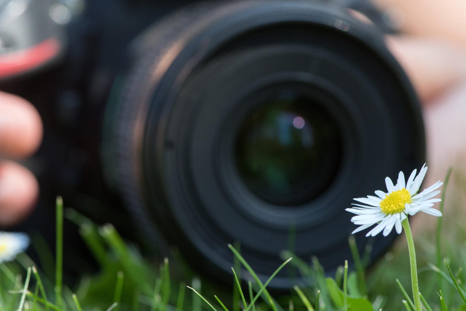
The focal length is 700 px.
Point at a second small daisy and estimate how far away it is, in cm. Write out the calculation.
Location: (395, 204)
Edges: (354, 223), (441, 182)
Span in pixels = sqrt((441 - 354)^2 + (223 - 182)^2) = 96 px
Real span ≈ 1.8 cm
Depth = focal length * real span / span in pixels = 700 * 1.8 / 96 = 13.1 cm
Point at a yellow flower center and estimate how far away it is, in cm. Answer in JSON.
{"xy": [395, 201], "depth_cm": 13.4}
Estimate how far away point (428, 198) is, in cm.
13.0
